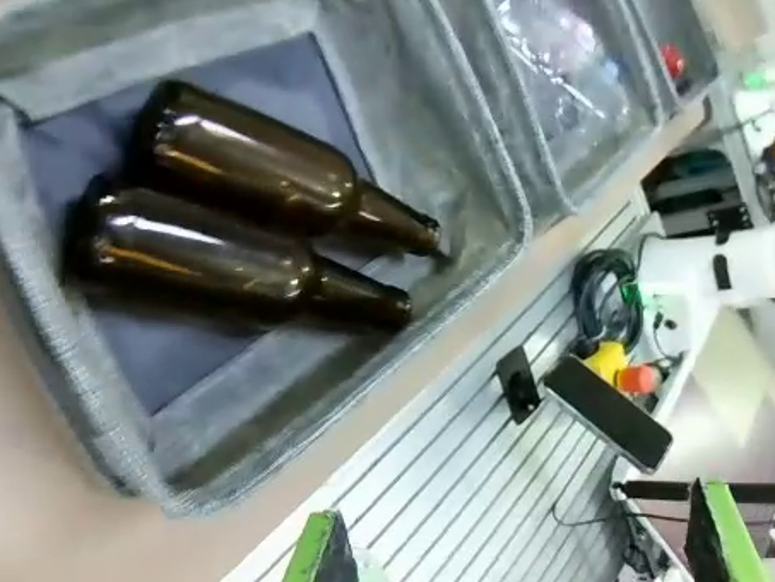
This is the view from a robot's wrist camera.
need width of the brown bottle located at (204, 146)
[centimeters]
About 5.0cm
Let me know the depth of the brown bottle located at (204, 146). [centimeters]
About 27.0cm
